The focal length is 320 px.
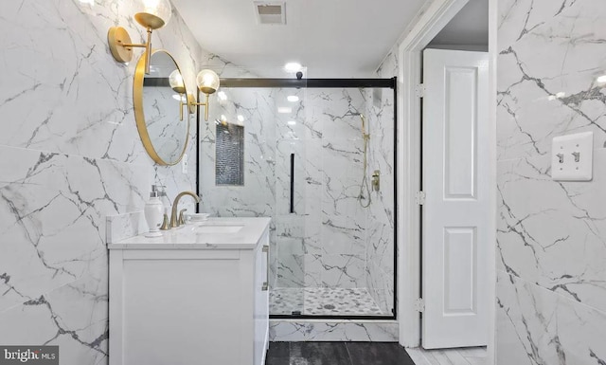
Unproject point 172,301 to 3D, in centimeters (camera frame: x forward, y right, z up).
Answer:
(132, -55, -50)

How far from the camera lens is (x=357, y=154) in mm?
3402

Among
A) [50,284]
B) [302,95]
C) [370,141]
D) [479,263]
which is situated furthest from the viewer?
[370,141]

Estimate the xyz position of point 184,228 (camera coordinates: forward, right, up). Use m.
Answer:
(1.83, -0.69, -0.27)

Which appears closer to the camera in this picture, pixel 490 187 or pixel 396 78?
pixel 490 187

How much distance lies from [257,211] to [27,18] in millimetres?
1861

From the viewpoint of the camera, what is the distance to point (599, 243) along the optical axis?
0.82 m

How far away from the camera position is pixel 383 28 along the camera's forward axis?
2.33 metres

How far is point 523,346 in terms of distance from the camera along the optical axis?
3.62ft

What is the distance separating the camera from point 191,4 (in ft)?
6.70

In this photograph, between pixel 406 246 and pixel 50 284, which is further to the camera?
pixel 406 246

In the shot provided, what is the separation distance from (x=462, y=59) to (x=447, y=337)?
6.40ft

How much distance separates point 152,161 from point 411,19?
192 centimetres

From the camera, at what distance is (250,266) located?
1338 mm

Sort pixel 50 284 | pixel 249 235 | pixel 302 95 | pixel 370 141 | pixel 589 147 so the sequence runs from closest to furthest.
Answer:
pixel 589 147, pixel 50 284, pixel 249 235, pixel 302 95, pixel 370 141

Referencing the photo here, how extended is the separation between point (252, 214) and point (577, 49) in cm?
215

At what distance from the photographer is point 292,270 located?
8.96 feet

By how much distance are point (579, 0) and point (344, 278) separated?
117 inches

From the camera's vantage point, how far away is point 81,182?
1.15m

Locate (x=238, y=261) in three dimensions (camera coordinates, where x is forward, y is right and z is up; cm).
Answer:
(134, -27, -33)

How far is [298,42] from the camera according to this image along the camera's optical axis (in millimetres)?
2570

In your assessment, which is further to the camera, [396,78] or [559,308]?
[396,78]

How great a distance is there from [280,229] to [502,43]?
196cm
